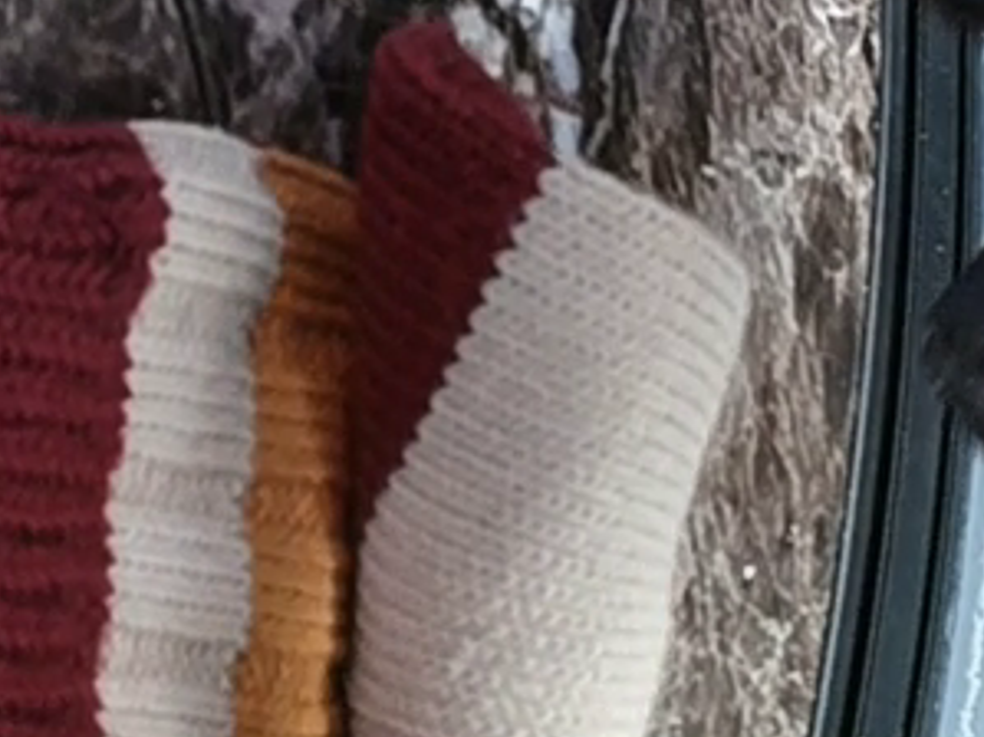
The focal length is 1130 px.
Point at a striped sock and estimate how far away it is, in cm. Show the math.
Pixel: (547, 340)
Edges: (365, 532), (675, 540)
Apparent span = sqrt((675 - 365)^2 + (540 - 532)^2) = 310 px
Actual span: about 2.3 cm
Distance = focal length * actual span / apparent span = 1130 * 2.3 / 310 = 8.4 cm
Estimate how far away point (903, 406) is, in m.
0.193
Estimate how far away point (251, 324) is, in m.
0.077
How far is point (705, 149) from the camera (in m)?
0.148
